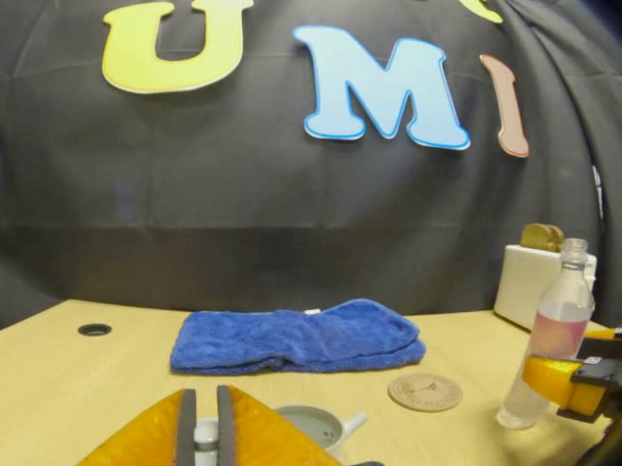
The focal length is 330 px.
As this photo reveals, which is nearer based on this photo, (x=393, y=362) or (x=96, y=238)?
(x=393, y=362)

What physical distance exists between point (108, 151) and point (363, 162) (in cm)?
50.1

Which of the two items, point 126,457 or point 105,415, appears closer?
point 126,457

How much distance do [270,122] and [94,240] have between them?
43.4 cm

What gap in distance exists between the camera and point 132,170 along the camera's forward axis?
0.534 metres

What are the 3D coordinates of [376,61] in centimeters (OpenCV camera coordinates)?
(18.4, -43.3, 65.0)

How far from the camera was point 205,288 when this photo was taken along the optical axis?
590 mm

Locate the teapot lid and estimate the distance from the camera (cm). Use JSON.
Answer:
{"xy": [206, 434], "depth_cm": 8.6}

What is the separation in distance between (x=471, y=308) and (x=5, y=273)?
1.065 meters

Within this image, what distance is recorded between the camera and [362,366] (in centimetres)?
39.8

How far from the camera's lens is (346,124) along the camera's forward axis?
0.632 metres

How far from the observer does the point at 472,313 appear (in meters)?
0.676

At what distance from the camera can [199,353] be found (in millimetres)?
362

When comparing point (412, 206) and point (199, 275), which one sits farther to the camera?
point (412, 206)

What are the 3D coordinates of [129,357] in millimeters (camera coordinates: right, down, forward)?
(-234, 196, 361)

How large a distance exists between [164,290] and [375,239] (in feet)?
1.416

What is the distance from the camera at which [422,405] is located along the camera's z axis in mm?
305

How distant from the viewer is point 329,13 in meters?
0.646
